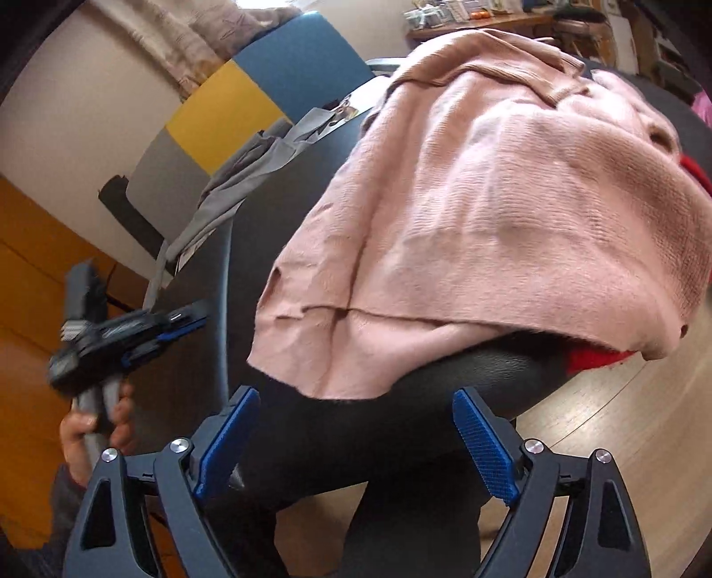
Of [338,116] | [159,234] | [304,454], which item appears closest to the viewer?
[304,454]

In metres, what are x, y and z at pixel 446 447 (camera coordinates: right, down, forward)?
(0.061, 0.091, 0.162)

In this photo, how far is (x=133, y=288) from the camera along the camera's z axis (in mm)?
1268

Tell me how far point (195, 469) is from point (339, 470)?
0.157m

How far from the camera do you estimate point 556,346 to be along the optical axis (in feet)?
0.459

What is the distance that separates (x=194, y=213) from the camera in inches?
39.74

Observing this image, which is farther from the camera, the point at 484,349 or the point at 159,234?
the point at 159,234

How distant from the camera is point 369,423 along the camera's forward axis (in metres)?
0.196

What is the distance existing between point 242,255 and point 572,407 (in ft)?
2.886

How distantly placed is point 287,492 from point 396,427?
126 mm

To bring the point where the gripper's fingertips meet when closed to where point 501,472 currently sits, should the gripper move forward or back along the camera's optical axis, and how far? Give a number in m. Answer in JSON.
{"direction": "back", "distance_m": 0.063}

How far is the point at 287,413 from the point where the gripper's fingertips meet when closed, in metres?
0.142

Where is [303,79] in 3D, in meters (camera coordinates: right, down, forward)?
(-0.199, -0.884, 0.753)

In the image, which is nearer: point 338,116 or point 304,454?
point 304,454

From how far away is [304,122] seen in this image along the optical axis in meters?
0.764

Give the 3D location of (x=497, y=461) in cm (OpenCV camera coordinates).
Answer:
(4.6, 4.8, 7.1)

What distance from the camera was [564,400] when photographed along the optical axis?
0.575 meters

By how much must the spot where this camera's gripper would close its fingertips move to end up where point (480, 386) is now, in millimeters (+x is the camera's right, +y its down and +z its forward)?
(81, 12, 34)

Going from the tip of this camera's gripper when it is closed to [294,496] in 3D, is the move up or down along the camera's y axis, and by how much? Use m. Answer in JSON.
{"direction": "down", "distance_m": 0.132}

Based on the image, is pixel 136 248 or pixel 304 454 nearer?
pixel 304 454

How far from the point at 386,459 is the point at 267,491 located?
13.5cm

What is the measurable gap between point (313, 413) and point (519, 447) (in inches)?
7.33

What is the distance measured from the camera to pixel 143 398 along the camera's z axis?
1.554 ft

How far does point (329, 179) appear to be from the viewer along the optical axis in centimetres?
38.7

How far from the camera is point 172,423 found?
1.169ft

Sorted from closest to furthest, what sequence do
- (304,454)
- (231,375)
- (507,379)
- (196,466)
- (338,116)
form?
(196,466), (507,379), (304,454), (231,375), (338,116)

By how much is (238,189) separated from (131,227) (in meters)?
0.774
